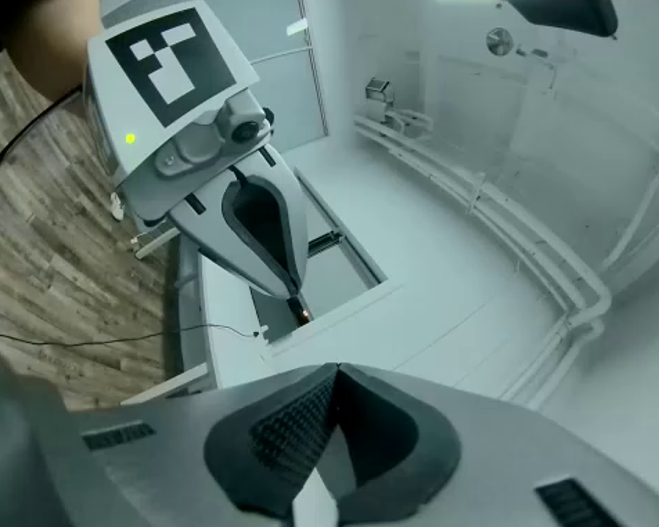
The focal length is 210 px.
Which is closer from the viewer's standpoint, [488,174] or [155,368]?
[155,368]

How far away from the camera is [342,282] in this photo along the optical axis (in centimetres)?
184.7

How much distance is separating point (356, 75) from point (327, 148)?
3.525 ft

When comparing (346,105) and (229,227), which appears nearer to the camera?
(229,227)

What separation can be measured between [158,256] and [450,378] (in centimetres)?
267.1

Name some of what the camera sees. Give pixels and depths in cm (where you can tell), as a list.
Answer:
- white wall (555, 190)
- white desk (219, 318): 97.1 cm
- floor (44, 318)
- flat grey sheet (328, 269): 195.8 cm

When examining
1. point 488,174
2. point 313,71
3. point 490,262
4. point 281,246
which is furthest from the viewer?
point 313,71

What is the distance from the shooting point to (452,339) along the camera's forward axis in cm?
124.3

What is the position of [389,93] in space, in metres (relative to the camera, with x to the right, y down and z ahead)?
(0.748, -2.174, 2.145)

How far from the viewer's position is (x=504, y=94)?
1323 mm

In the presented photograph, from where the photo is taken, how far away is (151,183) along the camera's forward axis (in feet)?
0.308

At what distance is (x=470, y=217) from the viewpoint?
5.783 feet

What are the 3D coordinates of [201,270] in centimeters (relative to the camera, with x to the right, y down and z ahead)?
(-70.4, 4.0, 105.4)

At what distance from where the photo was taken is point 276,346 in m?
1.431

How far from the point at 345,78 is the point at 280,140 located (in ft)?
3.867

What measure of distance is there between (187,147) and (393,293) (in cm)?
154.7

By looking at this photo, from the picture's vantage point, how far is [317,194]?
2.379 meters

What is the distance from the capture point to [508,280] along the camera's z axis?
4.456ft
